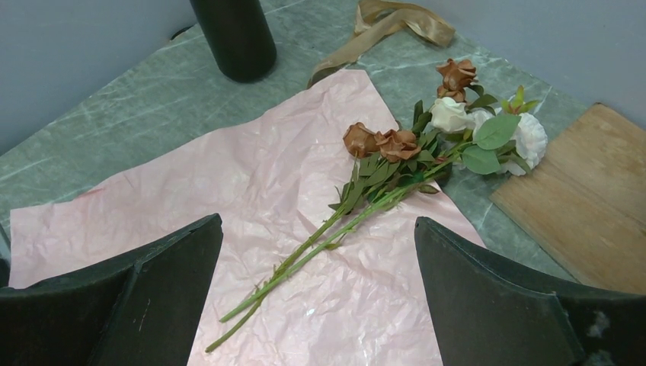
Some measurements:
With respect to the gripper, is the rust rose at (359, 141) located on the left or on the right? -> right
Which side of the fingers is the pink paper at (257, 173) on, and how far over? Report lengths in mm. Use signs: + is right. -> -94
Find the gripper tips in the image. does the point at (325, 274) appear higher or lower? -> lower
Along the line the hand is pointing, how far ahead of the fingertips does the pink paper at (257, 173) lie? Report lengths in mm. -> 221
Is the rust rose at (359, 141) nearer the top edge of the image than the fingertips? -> yes
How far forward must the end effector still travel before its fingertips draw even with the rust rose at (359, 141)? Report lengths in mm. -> 236
